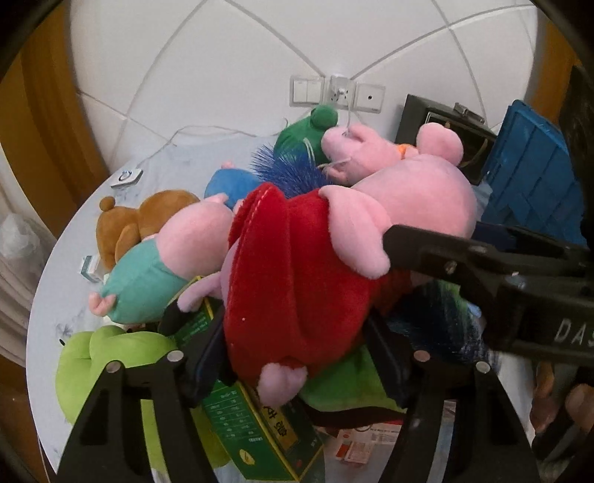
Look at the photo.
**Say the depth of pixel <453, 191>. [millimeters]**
103

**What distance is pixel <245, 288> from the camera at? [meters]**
0.086

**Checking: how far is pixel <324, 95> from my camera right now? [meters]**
0.489

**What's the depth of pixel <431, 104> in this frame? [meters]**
0.389

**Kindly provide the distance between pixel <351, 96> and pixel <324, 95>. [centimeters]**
7.3

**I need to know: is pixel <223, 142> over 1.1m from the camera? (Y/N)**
N

